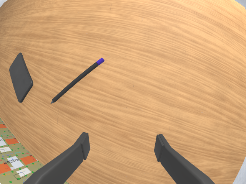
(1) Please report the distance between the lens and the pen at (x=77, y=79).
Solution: From the lens, the pen at (x=77, y=79) is about 204 millimeters away.
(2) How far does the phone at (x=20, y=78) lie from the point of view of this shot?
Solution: The phone at (x=20, y=78) lies at roughly 231 millimeters from the camera.
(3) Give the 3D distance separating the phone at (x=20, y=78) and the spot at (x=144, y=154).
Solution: Between the phone at (x=20, y=78) and the spot at (x=144, y=154), the distance is 340 millimeters.
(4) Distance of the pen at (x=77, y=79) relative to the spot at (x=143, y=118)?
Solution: The distance of the spot at (x=143, y=118) from the pen at (x=77, y=79) is about 133 millimeters.
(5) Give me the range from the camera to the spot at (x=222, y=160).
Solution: The scene depth at the spot at (x=222, y=160) is 148 millimeters.
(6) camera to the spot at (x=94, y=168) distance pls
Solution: The z-distance from the camera to the spot at (x=94, y=168) is 181 millimeters.
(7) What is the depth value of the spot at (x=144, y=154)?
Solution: The distance between the lens and the spot at (x=144, y=154) is 175 millimeters.
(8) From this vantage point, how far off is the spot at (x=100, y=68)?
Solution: The spot at (x=100, y=68) is at a depth of 210 millimeters.
